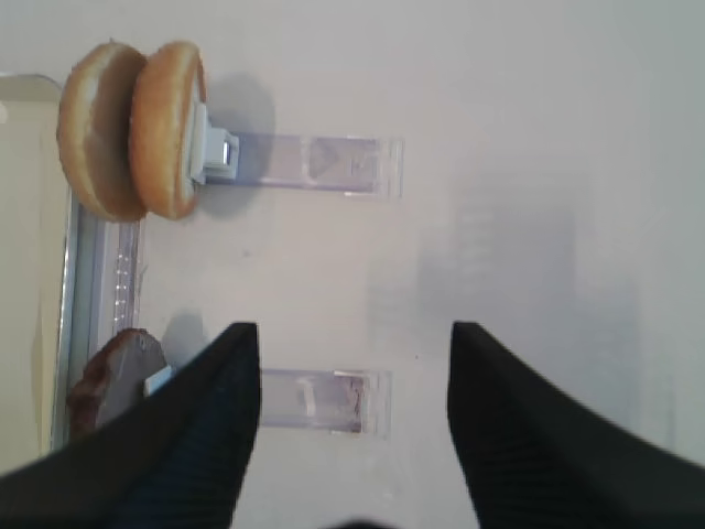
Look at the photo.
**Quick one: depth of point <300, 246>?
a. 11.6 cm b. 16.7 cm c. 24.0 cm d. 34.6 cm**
d.

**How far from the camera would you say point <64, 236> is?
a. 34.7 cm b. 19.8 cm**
a.

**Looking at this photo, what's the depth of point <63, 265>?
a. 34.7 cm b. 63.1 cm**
a.

